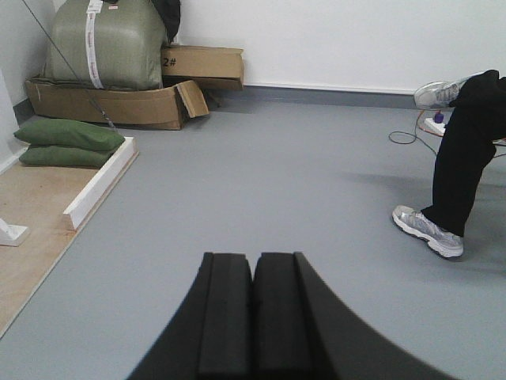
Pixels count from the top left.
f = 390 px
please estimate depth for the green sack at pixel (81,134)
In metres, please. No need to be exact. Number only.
1.8

